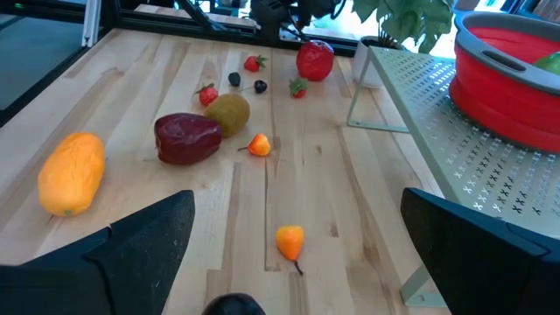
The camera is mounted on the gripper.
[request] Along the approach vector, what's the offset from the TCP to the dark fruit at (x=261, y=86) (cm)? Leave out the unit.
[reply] 44.5
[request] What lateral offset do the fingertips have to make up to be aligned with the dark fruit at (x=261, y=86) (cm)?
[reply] left 4.3
